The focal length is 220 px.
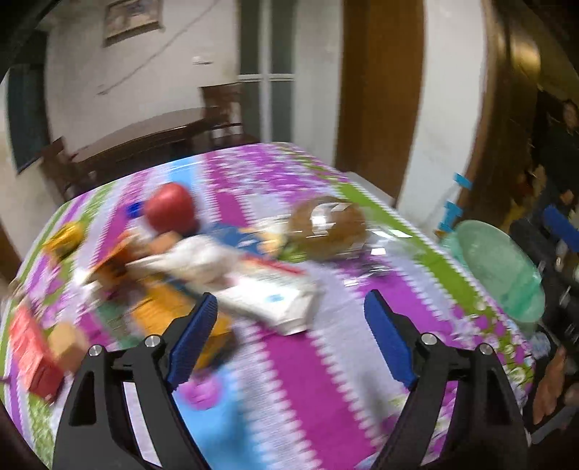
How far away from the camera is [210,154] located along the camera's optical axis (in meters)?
0.55

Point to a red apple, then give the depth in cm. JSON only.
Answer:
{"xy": [170, 208], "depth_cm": 23.5}

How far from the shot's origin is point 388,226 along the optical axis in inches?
11.59

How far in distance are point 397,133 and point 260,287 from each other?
187.1cm

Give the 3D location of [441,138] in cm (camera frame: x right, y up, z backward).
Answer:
(92.7, 62.6, -103.8)

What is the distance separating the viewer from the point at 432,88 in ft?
3.03

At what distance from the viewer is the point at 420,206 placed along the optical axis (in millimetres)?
1375

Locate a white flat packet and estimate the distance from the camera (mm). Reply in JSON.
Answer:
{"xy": [279, 302], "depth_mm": 176}

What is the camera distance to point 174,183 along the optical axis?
0.25 metres

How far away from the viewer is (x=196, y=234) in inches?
10.88

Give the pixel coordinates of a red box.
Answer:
(31, 353)

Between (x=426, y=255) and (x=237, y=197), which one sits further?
(x=237, y=197)

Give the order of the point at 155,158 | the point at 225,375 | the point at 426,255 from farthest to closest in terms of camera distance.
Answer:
the point at 155,158 > the point at 426,255 > the point at 225,375

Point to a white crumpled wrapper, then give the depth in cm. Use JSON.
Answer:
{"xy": [203, 259], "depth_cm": 17.7}

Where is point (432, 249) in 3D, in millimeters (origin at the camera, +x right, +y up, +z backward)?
(189, -13, -253)

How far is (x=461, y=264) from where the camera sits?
229 mm

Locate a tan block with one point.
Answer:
[67, 345]

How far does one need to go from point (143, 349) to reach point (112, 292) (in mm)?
188

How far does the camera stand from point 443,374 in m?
0.05

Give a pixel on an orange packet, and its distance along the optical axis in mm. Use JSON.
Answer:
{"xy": [159, 300], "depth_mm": 171}

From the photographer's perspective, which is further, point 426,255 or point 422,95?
point 422,95

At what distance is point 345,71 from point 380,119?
1.828 feet

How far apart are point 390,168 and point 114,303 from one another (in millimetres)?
2047
